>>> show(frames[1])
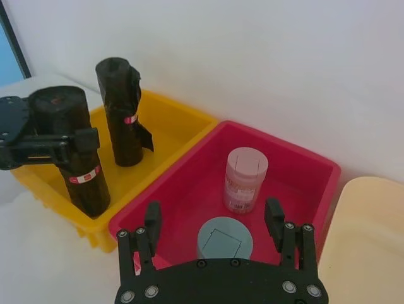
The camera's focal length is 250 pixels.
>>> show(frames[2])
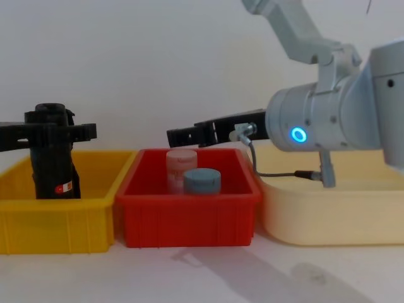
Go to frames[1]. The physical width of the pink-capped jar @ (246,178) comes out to 1.8 inches.
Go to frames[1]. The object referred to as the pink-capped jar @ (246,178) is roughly 3.5 inches long.
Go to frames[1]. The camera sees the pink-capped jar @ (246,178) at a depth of 11.3 inches.
